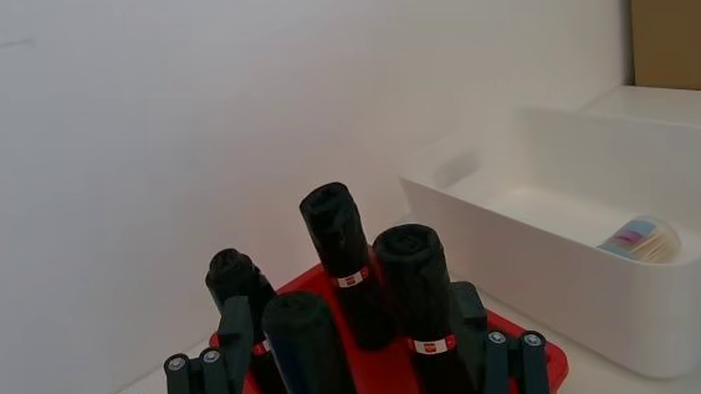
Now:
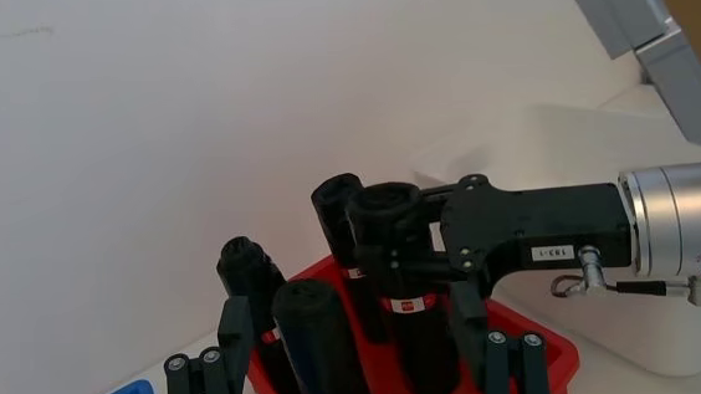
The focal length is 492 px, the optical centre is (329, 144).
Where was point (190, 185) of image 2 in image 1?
[178, 197]
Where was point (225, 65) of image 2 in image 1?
[212, 75]
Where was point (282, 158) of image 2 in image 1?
[270, 167]
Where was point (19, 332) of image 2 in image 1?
[5, 349]
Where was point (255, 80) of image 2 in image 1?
[242, 90]
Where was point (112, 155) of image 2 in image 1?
[98, 168]
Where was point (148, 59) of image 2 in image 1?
[134, 70]
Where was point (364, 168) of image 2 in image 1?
[351, 176]
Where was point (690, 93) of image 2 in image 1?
moved
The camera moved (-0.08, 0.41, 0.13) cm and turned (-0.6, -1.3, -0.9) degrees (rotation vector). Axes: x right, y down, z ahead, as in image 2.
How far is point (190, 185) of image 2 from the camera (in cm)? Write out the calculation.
In image 1: (178, 197)
Lens distortion: small
Without the rotation = (178, 197) rotated by (0.6, 1.3, 0.9) degrees = (190, 189)
Parallax in y = 189 - 185 = 4 px, too small to triangulate
Depth ~ 49.8 cm
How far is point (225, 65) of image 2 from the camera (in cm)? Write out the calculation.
In image 1: (212, 75)
Lens distortion: small
Without the rotation = (212, 75) rotated by (0.6, 1.3, 0.9) degrees = (225, 68)
Parallax in y = 68 - 65 = 3 px, too small to triangulate
Depth ~ 49.3 cm
